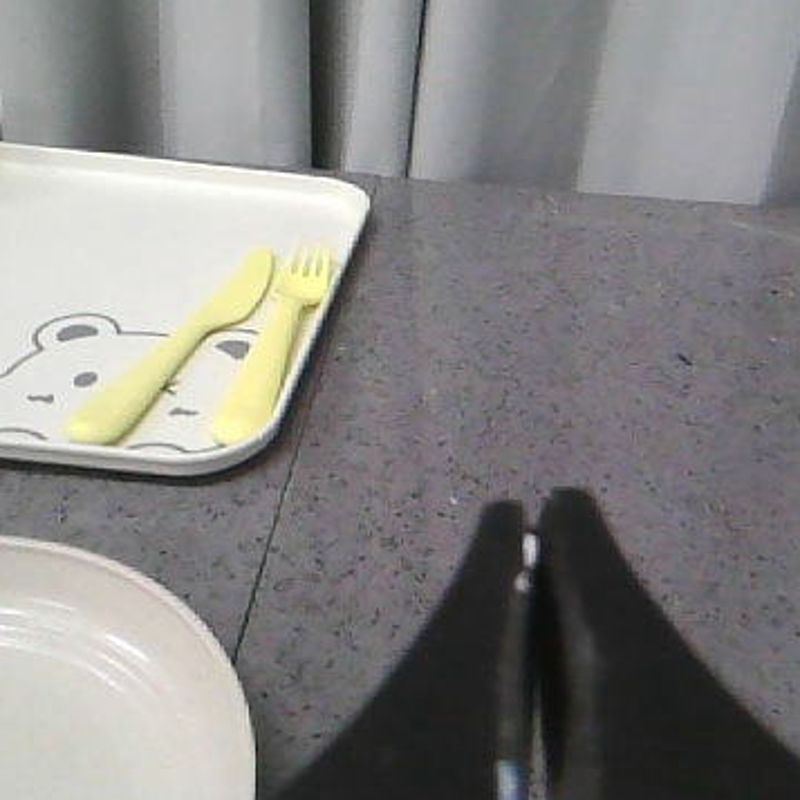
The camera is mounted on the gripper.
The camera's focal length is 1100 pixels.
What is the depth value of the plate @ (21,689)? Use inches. 12.9
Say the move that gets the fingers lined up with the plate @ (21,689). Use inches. left: 6.1, down: 6.2
